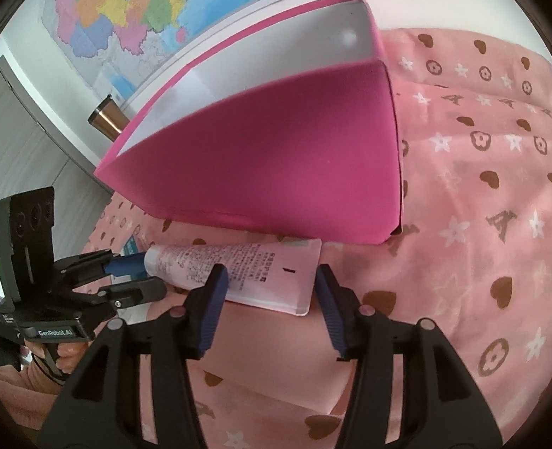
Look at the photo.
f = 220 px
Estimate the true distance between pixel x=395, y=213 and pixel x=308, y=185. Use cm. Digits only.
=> 4.1
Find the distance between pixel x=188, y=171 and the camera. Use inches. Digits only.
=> 4.2
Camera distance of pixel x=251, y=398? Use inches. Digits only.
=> 3.9
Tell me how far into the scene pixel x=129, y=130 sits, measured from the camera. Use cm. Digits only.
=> 21.9
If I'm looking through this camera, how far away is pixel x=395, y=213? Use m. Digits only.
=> 0.086
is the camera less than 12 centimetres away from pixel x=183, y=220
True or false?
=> false
